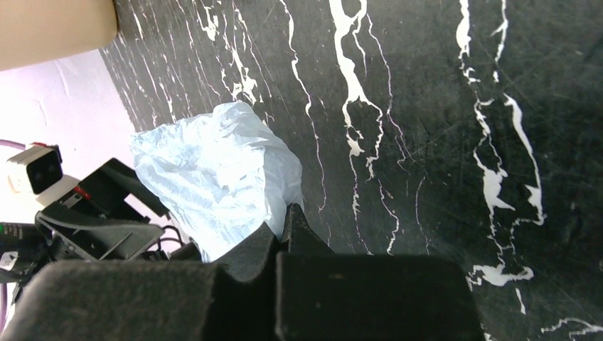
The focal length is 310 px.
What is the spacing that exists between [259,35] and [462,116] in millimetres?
123

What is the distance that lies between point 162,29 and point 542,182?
0.327 metres

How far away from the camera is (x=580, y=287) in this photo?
0.099 metres

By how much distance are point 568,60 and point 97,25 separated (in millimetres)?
491

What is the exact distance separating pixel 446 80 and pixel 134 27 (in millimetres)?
393

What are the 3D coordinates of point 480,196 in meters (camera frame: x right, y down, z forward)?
(0.066, 0.008, 0.113)

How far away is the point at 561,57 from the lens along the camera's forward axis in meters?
0.079

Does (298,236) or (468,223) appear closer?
(298,236)

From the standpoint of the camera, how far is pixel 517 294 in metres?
0.118

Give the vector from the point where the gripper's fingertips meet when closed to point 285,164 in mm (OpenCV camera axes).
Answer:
(0, -22, 3)

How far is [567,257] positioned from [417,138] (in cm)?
6.2

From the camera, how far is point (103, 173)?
15.36 inches

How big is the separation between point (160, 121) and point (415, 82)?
43.9 centimetres

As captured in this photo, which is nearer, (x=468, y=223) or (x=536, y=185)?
(x=536, y=185)

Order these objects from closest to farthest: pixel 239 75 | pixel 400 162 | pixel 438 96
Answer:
1. pixel 438 96
2. pixel 400 162
3. pixel 239 75

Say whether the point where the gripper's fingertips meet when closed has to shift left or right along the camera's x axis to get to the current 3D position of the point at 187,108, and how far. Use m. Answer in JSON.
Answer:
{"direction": "left", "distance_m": 0.118}

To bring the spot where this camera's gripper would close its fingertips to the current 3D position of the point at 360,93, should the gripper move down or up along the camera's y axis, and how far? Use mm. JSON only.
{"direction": "up", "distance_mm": 53}

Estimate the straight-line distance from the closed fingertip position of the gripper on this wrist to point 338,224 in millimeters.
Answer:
59

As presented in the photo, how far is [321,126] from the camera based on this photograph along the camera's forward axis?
169 millimetres

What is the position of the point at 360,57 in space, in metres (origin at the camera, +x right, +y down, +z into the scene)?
(0.024, -0.049, 0.129)

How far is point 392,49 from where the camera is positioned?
4.57 inches

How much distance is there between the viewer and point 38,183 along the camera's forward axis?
342 millimetres

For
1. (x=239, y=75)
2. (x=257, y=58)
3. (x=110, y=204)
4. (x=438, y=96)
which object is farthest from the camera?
(x=110, y=204)

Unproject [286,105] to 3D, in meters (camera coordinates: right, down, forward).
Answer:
(-0.010, -0.041, 0.187)

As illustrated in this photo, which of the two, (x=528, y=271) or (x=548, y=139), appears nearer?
(x=548, y=139)

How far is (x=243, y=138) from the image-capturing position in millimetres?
165

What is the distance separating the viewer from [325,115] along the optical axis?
16.2 cm
